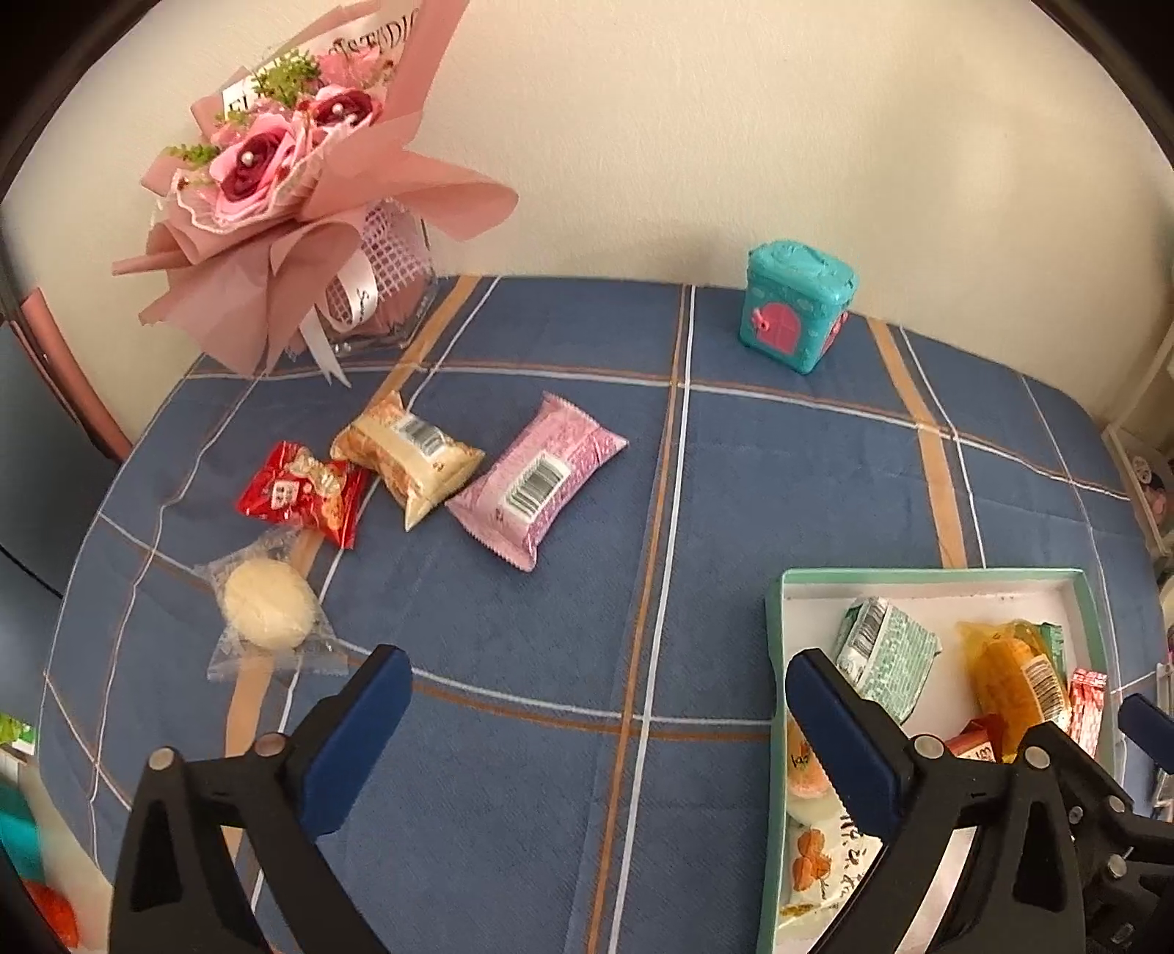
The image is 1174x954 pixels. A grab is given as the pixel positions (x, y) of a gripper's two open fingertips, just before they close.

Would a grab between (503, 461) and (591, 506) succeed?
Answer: Yes

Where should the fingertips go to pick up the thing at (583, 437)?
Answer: [[498, 448], [615, 500]]

